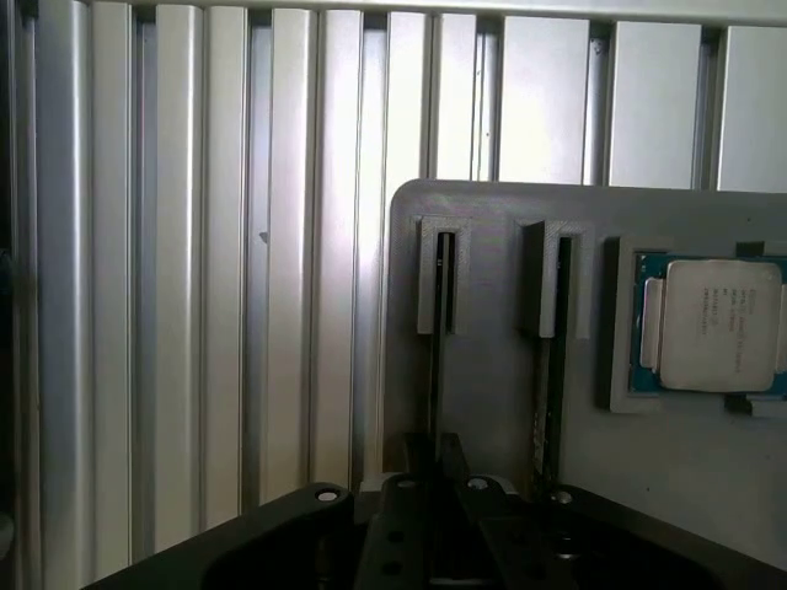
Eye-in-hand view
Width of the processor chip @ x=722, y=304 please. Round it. 4 cm
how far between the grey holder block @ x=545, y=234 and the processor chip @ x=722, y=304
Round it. 6 cm
